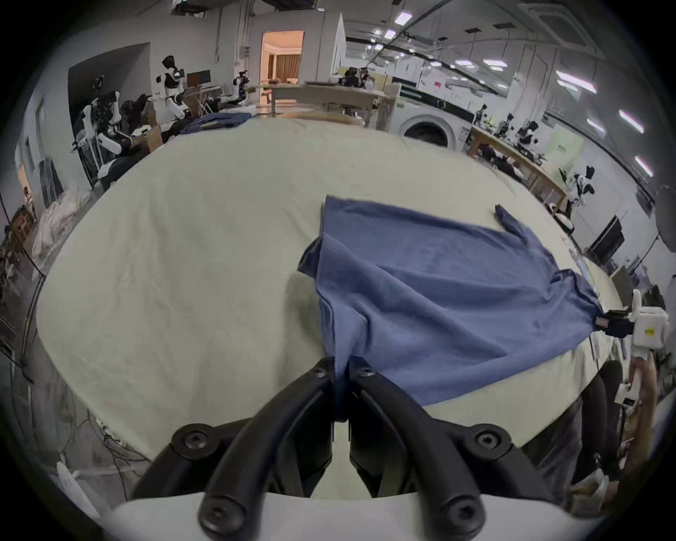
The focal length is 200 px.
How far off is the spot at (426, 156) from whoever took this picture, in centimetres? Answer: 61
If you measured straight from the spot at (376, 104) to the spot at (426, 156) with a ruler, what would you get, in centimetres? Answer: 98
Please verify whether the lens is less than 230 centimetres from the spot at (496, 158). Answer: no
